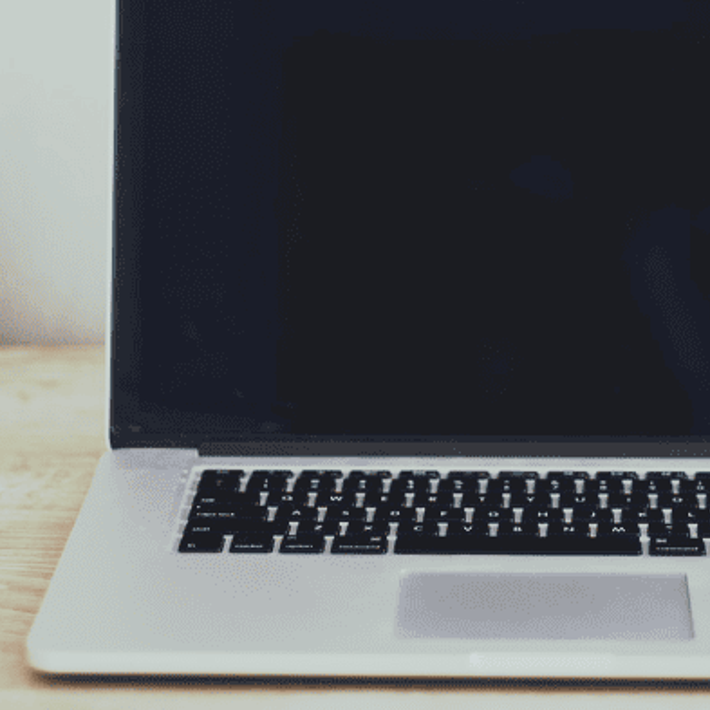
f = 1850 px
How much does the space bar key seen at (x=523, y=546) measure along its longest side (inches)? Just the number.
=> 3.7
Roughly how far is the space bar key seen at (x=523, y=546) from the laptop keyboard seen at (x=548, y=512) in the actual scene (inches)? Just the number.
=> 1.0
